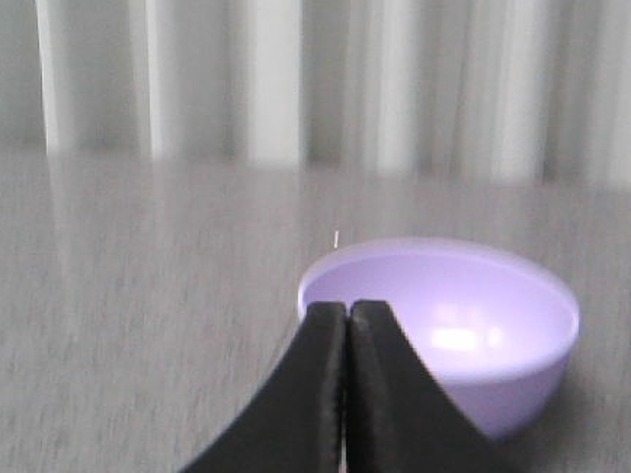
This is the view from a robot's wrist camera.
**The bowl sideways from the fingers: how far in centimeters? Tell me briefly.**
7.9 cm to the right or so.

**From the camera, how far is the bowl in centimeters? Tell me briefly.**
About 38.8 cm.

